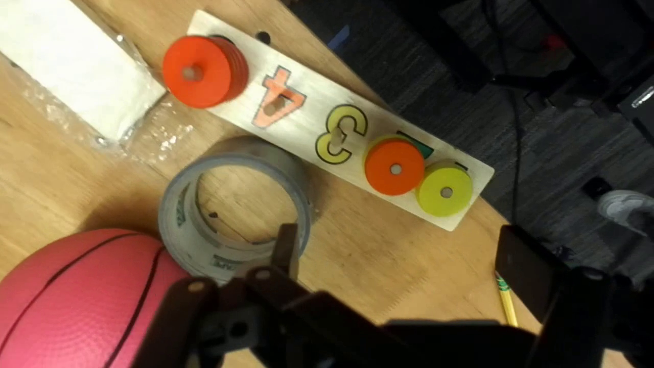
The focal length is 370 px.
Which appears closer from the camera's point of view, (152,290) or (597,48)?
(152,290)

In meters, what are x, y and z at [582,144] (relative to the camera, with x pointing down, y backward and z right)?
(-0.128, -1.148, 0.777)

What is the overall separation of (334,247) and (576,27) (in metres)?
0.248

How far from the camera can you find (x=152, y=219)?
27.6 cm

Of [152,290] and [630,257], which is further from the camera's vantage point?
[630,257]

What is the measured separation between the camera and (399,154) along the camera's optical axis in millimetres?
224

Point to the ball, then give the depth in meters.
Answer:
[87,301], 0.187 meters

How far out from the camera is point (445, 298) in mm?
299

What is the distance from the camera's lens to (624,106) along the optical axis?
0.906 feet

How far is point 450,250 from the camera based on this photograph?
11.18 inches

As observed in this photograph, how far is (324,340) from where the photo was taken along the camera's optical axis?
0.271 ft

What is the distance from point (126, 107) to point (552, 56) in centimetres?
115.1

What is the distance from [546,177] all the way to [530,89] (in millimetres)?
929

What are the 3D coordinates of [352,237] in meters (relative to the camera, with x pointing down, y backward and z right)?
(0.039, -0.280, 0.018)

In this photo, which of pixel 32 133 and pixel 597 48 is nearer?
pixel 32 133

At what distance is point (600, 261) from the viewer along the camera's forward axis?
1300mm

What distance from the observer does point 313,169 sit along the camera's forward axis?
262 mm
